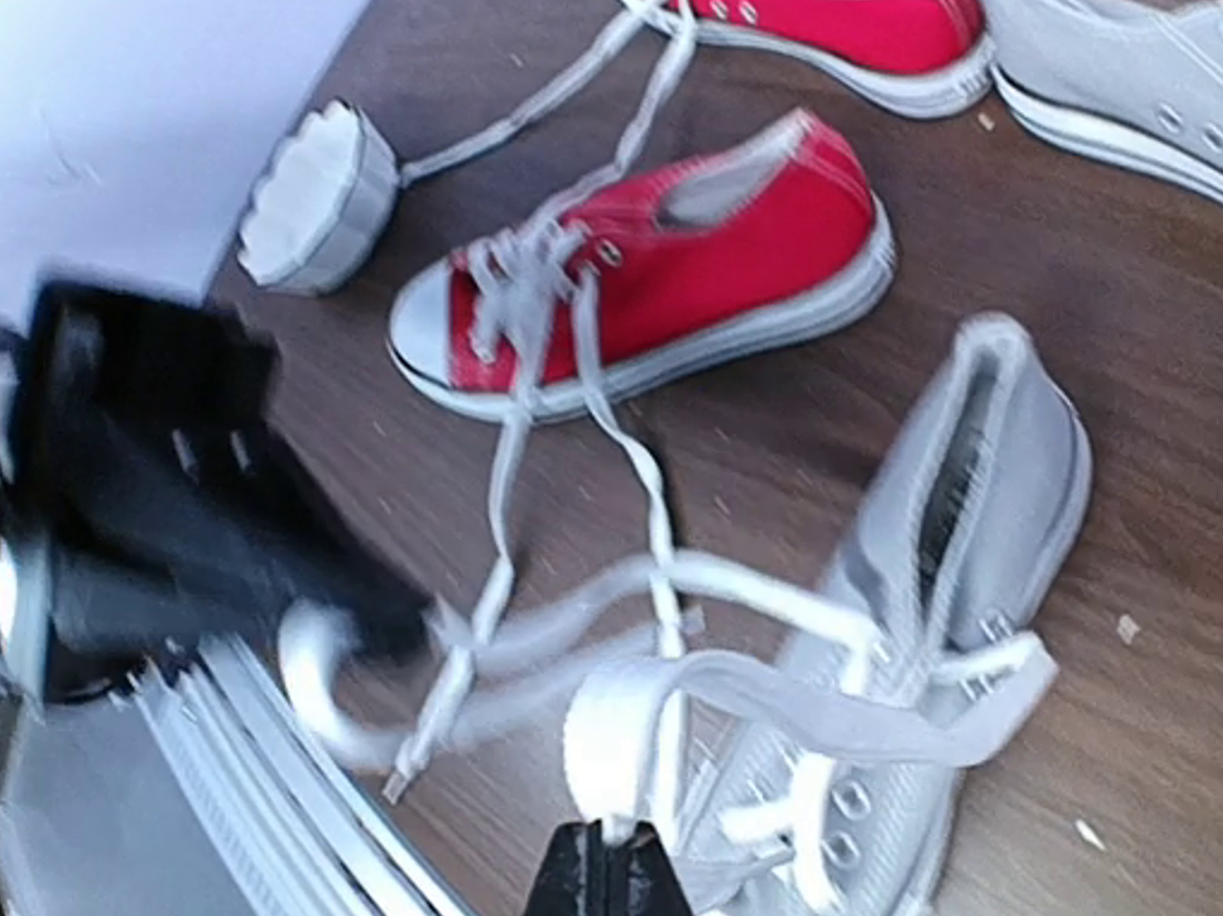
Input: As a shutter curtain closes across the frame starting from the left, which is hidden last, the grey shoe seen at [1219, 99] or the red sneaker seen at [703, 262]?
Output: the grey shoe
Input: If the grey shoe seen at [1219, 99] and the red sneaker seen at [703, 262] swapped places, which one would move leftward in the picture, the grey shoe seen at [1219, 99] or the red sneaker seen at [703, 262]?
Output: the grey shoe
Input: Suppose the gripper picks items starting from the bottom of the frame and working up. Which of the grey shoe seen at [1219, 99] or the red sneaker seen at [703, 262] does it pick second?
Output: the grey shoe
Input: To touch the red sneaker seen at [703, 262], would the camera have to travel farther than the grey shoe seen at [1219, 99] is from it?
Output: yes
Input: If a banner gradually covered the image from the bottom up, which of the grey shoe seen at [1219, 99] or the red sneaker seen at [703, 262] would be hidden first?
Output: the red sneaker
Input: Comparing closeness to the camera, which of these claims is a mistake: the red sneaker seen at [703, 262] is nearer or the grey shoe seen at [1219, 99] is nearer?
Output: the red sneaker is nearer
